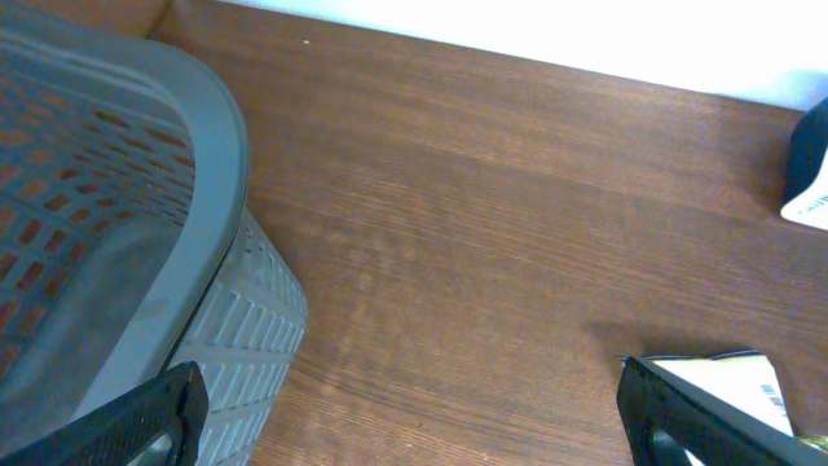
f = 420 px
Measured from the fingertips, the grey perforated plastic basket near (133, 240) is 42.9cm away.
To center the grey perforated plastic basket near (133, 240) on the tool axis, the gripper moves 28.3cm left and 11.7cm down.
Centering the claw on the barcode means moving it 29.8cm right and 20.0cm down.
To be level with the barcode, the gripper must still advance 18.7cm.
